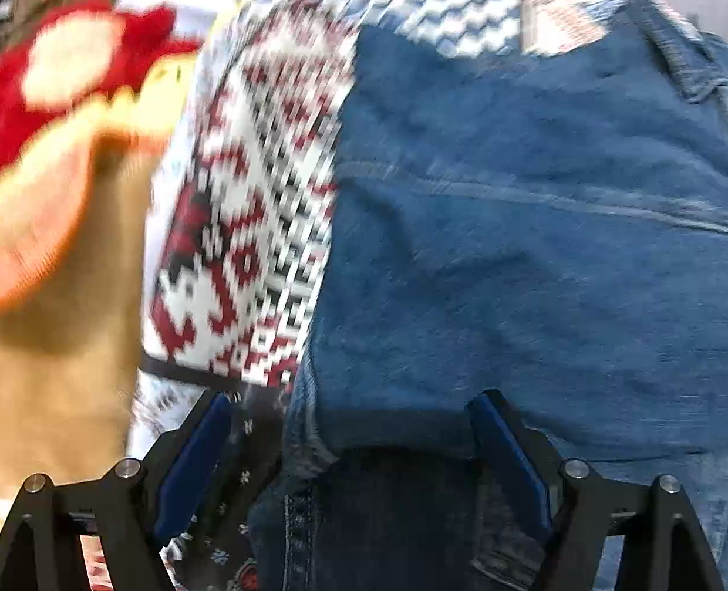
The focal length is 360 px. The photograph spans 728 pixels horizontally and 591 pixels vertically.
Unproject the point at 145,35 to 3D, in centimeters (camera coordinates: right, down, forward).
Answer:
(-23.7, -28.9, 26.5)

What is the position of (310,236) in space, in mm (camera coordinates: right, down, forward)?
(-22, -25, 151)

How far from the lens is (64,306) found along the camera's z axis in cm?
8.7

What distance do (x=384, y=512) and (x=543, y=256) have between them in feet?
0.340

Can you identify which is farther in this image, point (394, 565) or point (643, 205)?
point (643, 205)

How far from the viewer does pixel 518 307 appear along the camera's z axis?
0.114m

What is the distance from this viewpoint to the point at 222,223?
0.419 feet

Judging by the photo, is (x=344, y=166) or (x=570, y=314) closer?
(x=570, y=314)

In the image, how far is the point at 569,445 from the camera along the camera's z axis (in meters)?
0.100

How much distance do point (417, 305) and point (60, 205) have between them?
0.397ft

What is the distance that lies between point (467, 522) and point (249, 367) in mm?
100

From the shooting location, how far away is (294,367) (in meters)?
0.143

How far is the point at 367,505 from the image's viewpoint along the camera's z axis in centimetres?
10.6

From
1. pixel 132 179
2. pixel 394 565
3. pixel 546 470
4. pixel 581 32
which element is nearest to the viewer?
pixel 546 470

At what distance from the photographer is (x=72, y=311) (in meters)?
0.089

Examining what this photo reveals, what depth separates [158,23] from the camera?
0.273m

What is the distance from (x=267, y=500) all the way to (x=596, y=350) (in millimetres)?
132

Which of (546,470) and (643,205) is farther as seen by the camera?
(643,205)

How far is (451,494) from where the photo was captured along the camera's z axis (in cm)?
10.4

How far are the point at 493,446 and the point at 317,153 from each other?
0.138 metres

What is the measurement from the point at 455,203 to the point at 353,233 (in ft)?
0.131

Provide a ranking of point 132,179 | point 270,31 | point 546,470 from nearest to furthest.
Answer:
1. point 546,470
2. point 132,179
3. point 270,31

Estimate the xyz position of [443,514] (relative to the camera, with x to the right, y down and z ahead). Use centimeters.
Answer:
(2.7, 7.2, 10.1)
